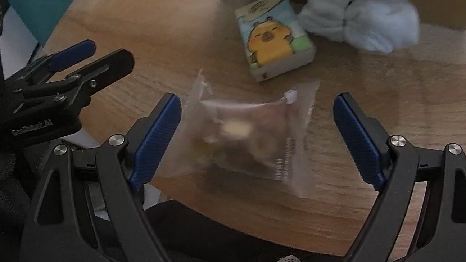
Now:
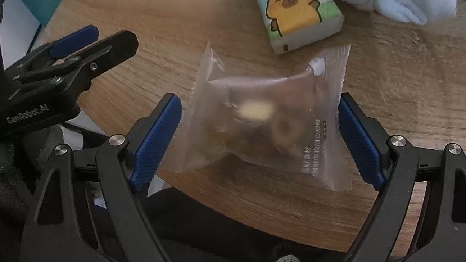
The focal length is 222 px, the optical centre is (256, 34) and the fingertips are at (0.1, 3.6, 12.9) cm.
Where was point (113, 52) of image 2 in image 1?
[111, 70]
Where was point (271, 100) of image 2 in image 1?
[251, 121]
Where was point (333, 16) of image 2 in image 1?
[305, 49]
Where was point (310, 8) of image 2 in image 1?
[285, 42]
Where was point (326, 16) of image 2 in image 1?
[299, 49]
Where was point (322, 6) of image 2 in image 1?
[295, 40]
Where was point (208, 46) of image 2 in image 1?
[199, 72]
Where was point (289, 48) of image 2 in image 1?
[268, 76]
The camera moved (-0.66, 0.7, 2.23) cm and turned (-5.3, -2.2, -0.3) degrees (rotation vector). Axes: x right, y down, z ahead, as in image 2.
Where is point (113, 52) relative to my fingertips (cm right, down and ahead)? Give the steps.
Match in image 1: (111, 70)
Lens distortion: too large to triangulate
Depth: about 11.7 cm
Right of the camera: about -8.9 cm
Down from the camera: about 1.2 cm
Offset = (right, down, depth) - fingertips = (-8.9, 1.2, 11.7) - (0.1, 3.6, 12.9) = (-9.0, -2.4, -1.2) cm
Between the fingers? no
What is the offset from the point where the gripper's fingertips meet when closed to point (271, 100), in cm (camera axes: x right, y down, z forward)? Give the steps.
Match in image 1: (251, 121)
Lens distortion: too large to triangulate
Depth: about 9.7 cm
Right of the camera = (x - centre x) * depth / focal length = (271 - 256) * 9.7 / 222 = 0.7 cm
Down from the camera = (y - centre y) * depth / focal length = (100 - 34) * 9.7 / 222 = 2.9 cm
Offset = (right, down, depth) - fingertips = (0.7, 2.9, 9.7) - (0.1, 3.6, 12.9) = (0.6, -0.7, -3.2) cm
Between the fingers? maybe
